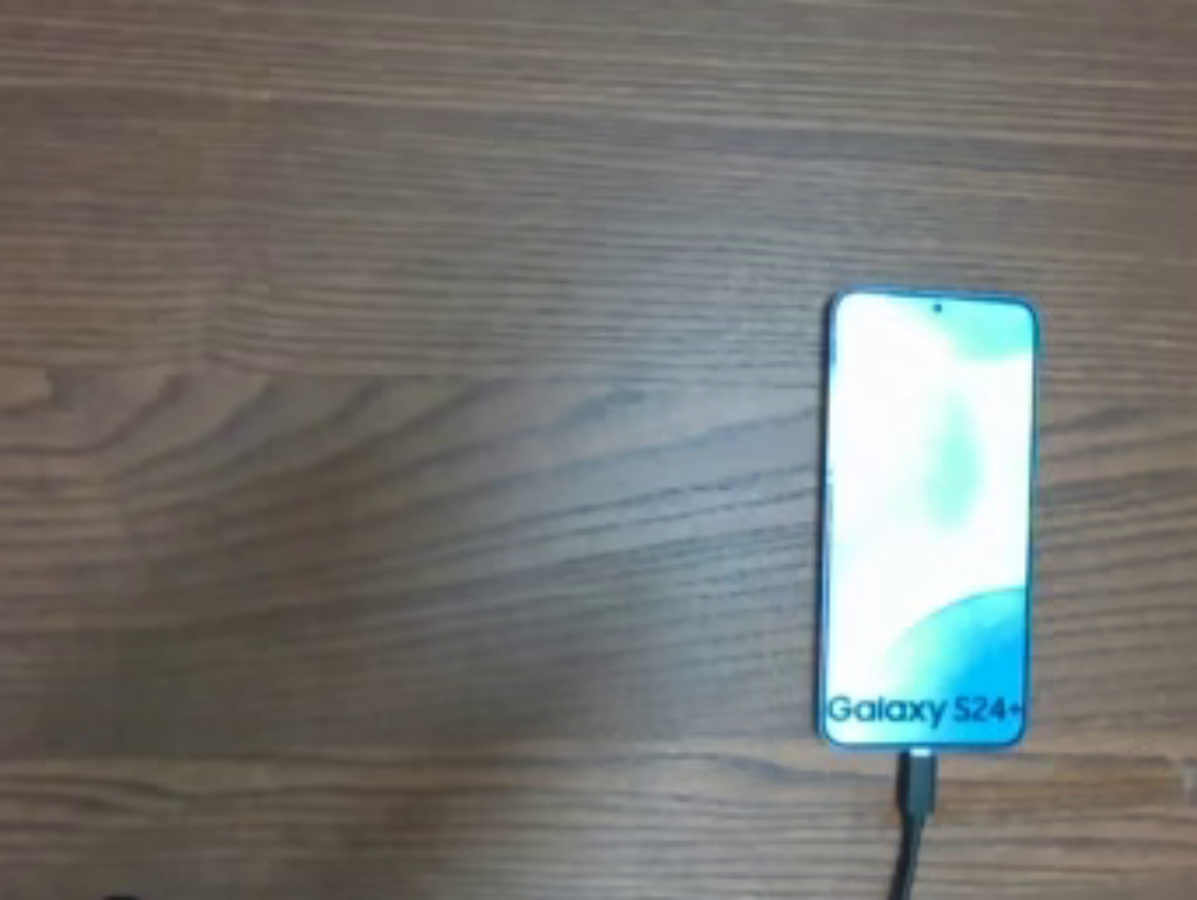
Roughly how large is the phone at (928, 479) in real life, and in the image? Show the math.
Real size ≈ 15.5 cm
Edges: (921, 744), (934, 295)
Size in pixels = √((934 - 921)² + (744 - 295)²) = 449 px
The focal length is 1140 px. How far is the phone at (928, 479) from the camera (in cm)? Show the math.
Depth = focal length × real size / size in pixels = 1140 × 15.5 / 449 = 39.4 cm
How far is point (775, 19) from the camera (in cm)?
39.2
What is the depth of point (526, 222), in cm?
37.9
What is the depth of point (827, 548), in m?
0.390
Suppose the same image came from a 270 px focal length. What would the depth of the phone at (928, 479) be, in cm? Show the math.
Depth = focal length × real size / size in pixels = 270 × 15.5 / 449 = 9.3 cm
